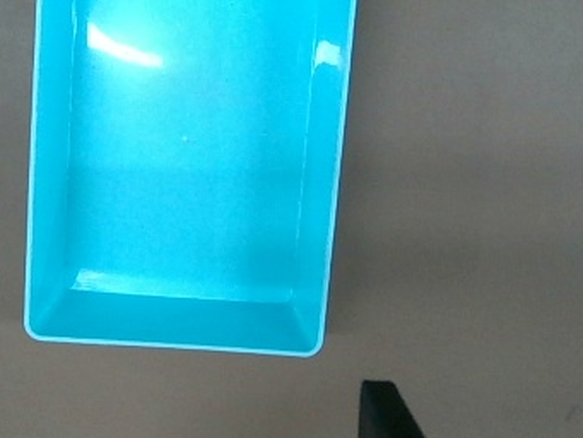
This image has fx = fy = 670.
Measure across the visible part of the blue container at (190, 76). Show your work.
True span ~ 24.6 cm
Edges: (33, 133), (339, 155)
Apparent span = sqrt((339 - 33)**2 + (155 - 133)**2) = 307 px
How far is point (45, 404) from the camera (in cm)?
64.6
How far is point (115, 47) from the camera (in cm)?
60.2
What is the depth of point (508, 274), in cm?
63.8
